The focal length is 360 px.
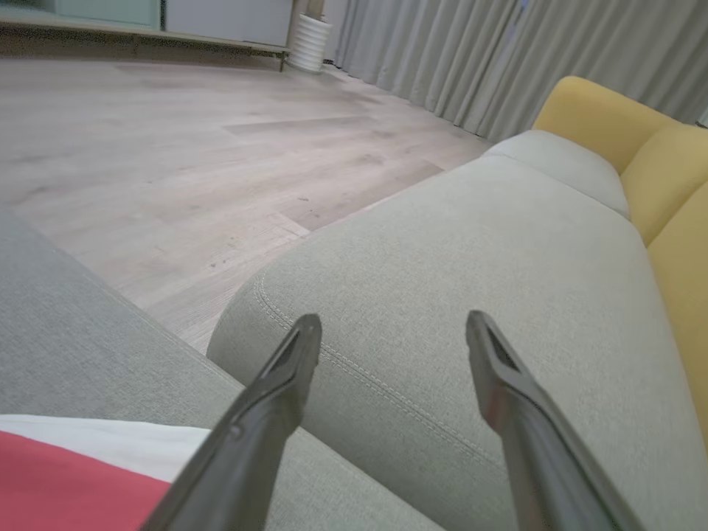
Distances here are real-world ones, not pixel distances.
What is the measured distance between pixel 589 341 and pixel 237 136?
1.504m

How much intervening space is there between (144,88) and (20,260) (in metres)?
1.716

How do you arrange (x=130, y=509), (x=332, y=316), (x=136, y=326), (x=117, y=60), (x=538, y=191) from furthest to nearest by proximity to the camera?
(x=117, y=60) > (x=538, y=191) > (x=332, y=316) > (x=136, y=326) > (x=130, y=509)

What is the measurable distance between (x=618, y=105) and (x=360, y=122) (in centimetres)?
144.3

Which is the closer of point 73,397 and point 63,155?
point 73,397

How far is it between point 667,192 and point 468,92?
2311mm

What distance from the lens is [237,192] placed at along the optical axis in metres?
1.203

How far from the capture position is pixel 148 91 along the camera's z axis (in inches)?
66.09

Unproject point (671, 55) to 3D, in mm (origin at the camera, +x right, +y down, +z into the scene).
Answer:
(2122, -1420, 2279)

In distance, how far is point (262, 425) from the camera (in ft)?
0.236

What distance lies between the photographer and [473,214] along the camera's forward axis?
2.038ft

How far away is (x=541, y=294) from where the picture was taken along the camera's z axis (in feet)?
1.518

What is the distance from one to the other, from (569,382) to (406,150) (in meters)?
1.925

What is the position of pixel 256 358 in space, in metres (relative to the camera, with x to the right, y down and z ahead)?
(-0.097, 0.093, 0.367)

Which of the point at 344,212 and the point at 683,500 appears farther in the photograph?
the point at 344,212

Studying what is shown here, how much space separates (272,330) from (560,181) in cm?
108.0

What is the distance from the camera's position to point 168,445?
197 millimetres

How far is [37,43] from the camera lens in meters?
1.797

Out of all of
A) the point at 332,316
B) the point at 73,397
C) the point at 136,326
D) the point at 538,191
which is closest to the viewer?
the point at 73,397

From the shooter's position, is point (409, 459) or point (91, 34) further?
point (91, 34)

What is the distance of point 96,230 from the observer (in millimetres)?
891

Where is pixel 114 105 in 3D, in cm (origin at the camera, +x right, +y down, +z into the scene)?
(-89.2, -59.8, 147.1)

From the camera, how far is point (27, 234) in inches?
12.95
